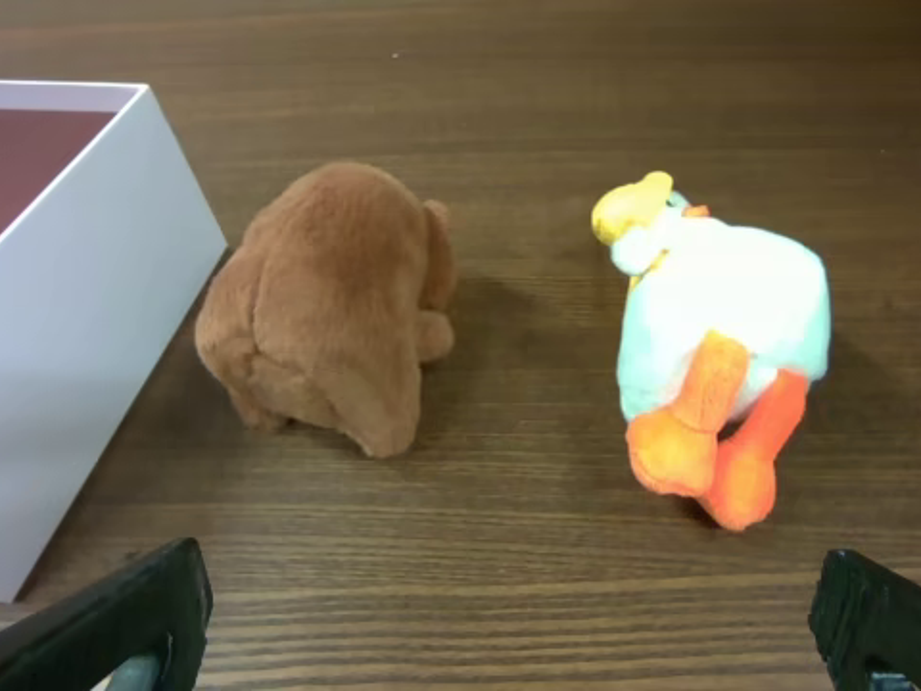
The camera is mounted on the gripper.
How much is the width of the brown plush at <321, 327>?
About 92 millimeters

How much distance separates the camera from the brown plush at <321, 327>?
About 208 millimeters

